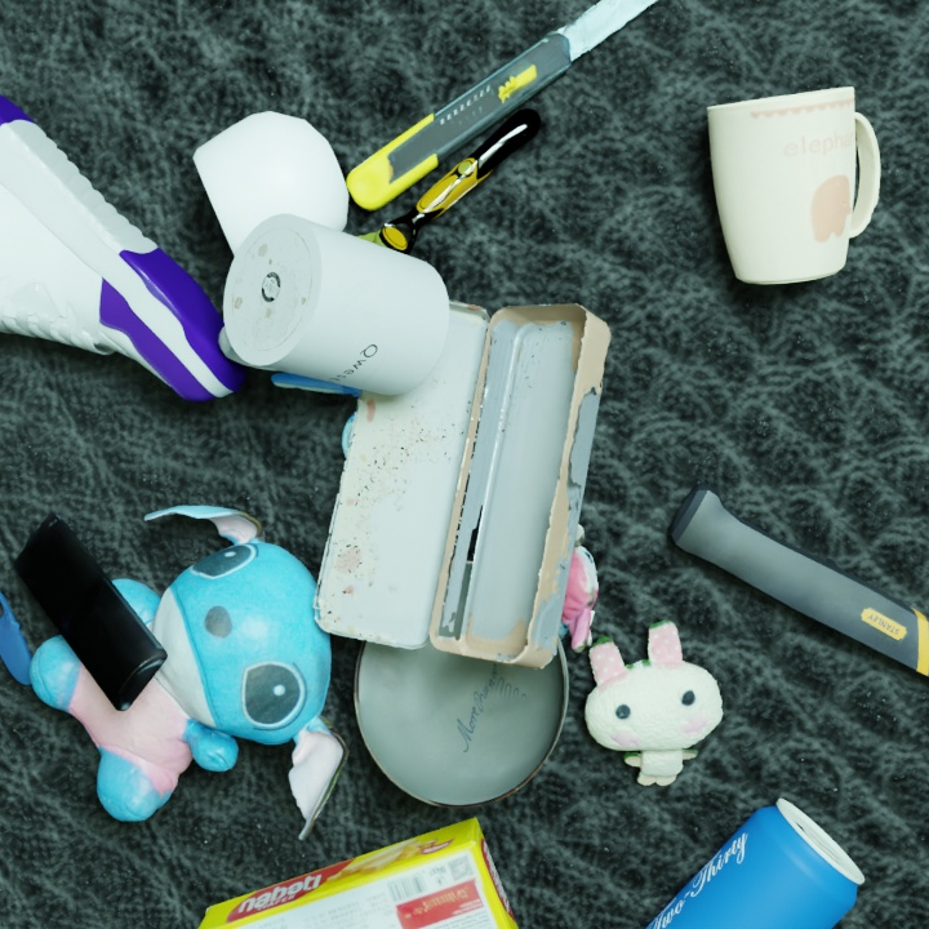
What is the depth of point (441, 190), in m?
0.720
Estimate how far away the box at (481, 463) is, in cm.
70.9
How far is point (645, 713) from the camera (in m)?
0.732
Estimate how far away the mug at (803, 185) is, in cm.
70.1
